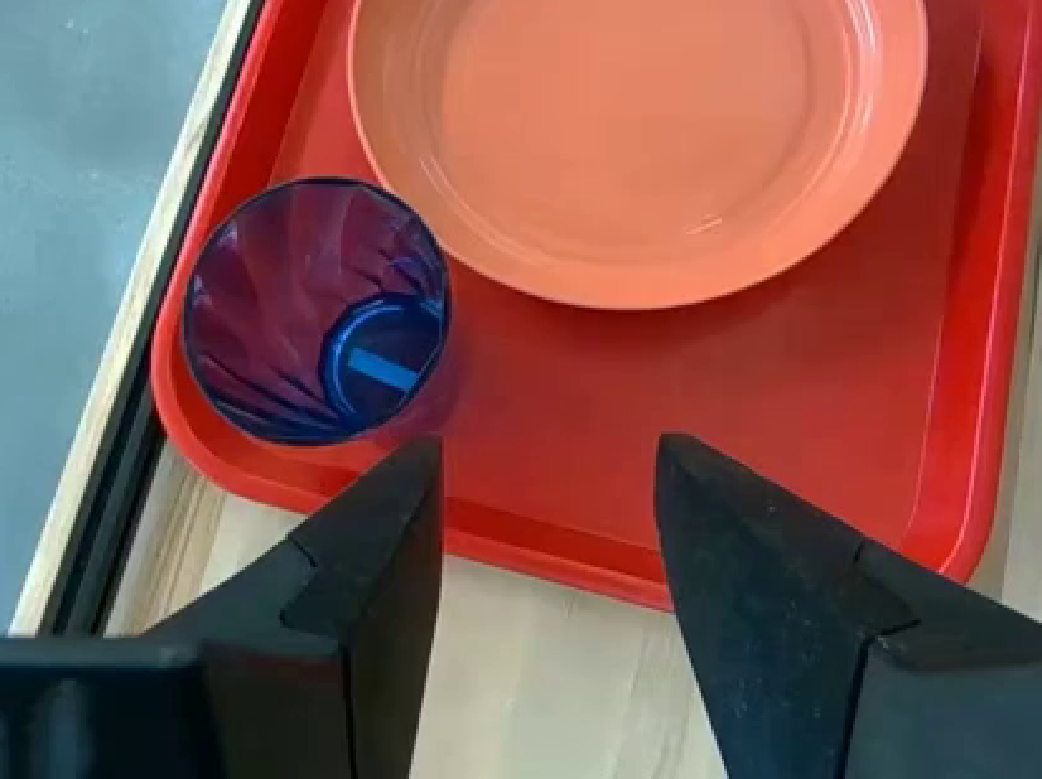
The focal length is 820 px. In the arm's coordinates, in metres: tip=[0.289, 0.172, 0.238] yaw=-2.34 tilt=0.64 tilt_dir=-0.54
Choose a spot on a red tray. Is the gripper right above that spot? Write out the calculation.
Red tray: pixel (836, 374)
Spot straight below the gripper: (612, 536)
Offset right in the picture ~ 0.099 m
Offset up in the picture ~ 0.066 m
Picture right, in the arm's axes = (cos(yaw), sin(yaw)) = (cos(-2.34), sin(-2.34)) = (-0.696, -0.718)
Picture up, in the arm's axes = (-sin(yaw), cos(yaw)) = (0.718, -0.696)
Move = offset right * picture right + offset up * picture up = 0.099 * (-0.696, -0.718) + 0.066 * (0.718, -0.696) = (-0.022, -0.117) m
Target = tip + move = (0.289, 0.172) + (-0.022, -0.117) = (0.267, 0.055) m
Distance to move = sqrt((-0.022)**2 + (-0.117)**2) = 0.119 m
Lined up (within 0.02 m)? 0.119 >= 0.02, so no
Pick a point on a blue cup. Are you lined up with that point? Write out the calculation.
Blue cup: pixel (319, 286)
Spot straight below the gripper: (612, 536)
Offset right in the picture ~ -0.114 m
Offset up in the picture ~ 0.101 m
Picture right, in the arm's axes = (cos(yaw), sin(yaw)) = (cos(-2.34), sin(-2.34)) = (-0.696, -0.718)
Picture up, in the arm's axes = (-sin(yaw), cos(yaw)) = (0.718, -0.696)
Move = offset right * picture right + offset up * picture up = -0.114 * (-0.696, -0.718) + 0.101 * (0.718, -0.696) = (0.152, 0.012) m
Target = tip + move = (0.289, 0.172) + (0.152, 0.012) = (0.441, 0.184) m
Distance to move = sqrt(0.152**2 + 0.012**2) = 0.152 m
Lined up (within 0.02 m)? 0.152 >= 0.02, so no
